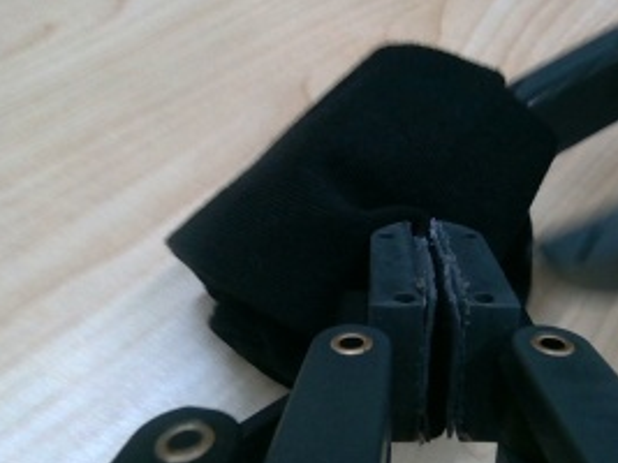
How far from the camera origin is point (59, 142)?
18.2 cm

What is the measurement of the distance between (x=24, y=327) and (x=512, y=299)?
0.413ft

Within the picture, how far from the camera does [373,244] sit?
0.092 metres

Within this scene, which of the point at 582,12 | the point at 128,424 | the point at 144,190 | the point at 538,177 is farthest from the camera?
the point at 582,12

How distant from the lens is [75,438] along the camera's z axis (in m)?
0.125

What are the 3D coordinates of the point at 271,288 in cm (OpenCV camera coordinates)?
(-0.7, 1.1, 9.6)

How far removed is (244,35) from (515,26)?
0.422 ft

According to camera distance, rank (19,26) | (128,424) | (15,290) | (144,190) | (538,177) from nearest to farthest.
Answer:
(538,177)
(128,424)
(15,290)
(144,190)
(19,26)

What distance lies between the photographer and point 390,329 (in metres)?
0.077

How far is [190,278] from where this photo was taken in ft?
0.492

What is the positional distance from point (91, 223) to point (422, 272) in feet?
0.375

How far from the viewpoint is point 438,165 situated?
96mm

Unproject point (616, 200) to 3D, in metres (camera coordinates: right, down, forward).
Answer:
(0.112, -0.011, 0.170)

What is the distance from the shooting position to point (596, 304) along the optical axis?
0.474ft

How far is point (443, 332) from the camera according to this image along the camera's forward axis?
0.264 feet

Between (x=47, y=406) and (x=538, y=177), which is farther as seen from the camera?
(x=47, y=406)

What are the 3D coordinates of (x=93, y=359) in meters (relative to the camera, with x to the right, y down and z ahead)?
(-0.054, 0.033, 0.136)

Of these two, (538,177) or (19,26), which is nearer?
(538,177)

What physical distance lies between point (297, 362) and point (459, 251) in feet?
0.133

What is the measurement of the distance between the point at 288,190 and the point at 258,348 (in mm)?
37

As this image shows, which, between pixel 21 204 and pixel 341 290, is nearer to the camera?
pixel 341 290

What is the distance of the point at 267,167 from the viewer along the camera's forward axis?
100 mm
